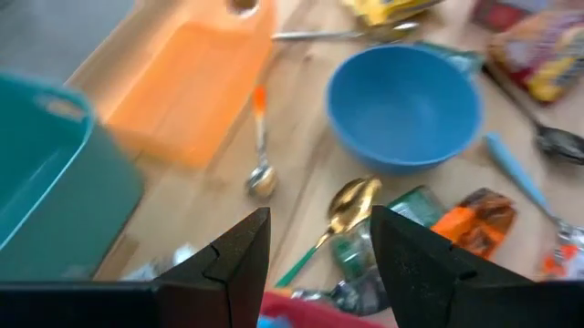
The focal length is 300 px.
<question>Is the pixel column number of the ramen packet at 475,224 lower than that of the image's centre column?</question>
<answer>No</answer>
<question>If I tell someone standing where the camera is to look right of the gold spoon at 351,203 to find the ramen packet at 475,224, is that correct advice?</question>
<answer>Yes</answer>
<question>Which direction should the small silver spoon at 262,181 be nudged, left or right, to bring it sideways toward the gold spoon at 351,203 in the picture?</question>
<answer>Right</answer>
